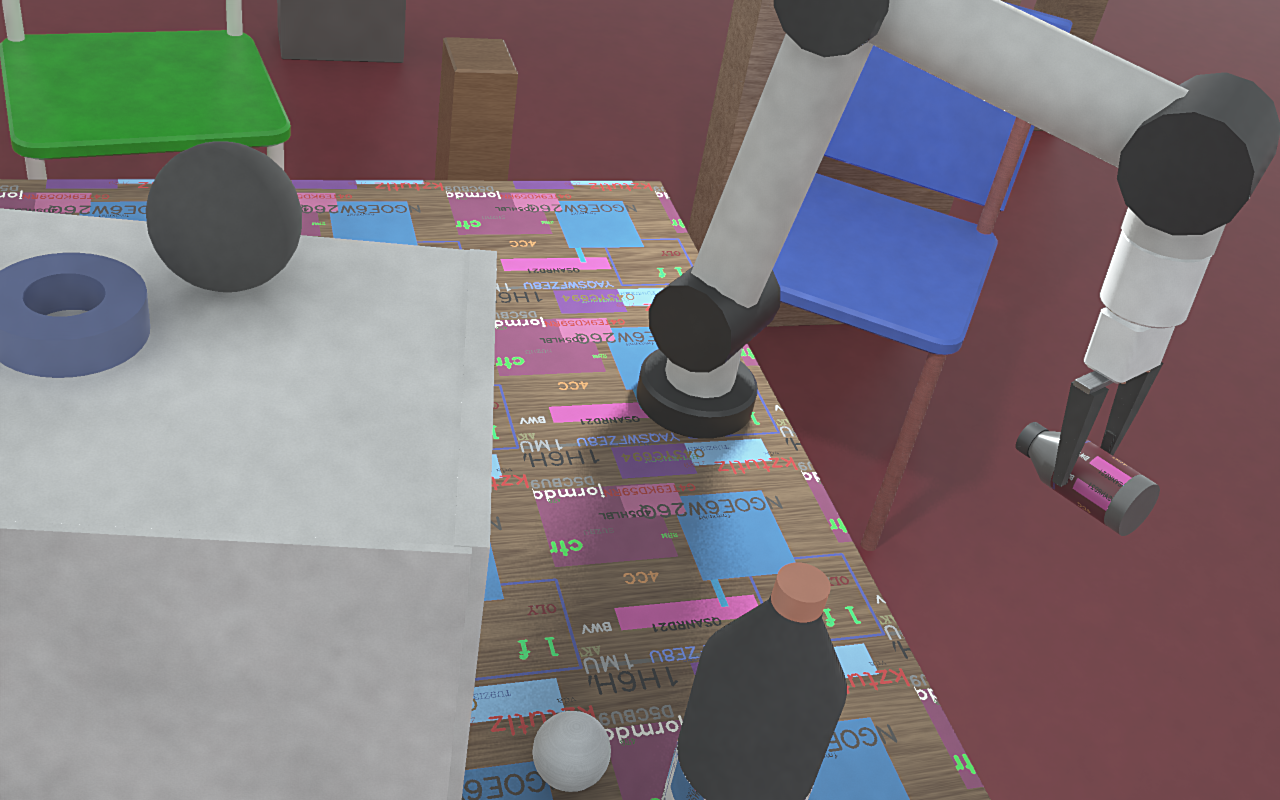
Operator: how far away is the bottle at [762, 700] from the camera in this shot
No need to be exact. Tell me briefly.
Robot: That's 0.7 m.
Operator: how far away is the ball at [224, 216] from the camera in this shot
No need to be exact. Tell me briefly.
Robot: That's 0.6 m.
Operator: how far away is the surface at [647, 284] from the camera in this shot
No need to be exact. Tell me briefly.
Robot: That's 1.5 m.
Operator: how far away is the surface at [502, 334] from the camera in this shot
No need to be exact. Tell me briefly.
Robot: That's 1.4 m.
Operator: how far away is the surface at [742, 423] from the camera in this shot
No need to be exact. Tell me briefly.
Robot: That's 1.3 m.
Operator: how far away is the surface at [847, 304] from the camera in this shot
No need to be exact. Tell me briefly.
Robot: That's 2.1 m.
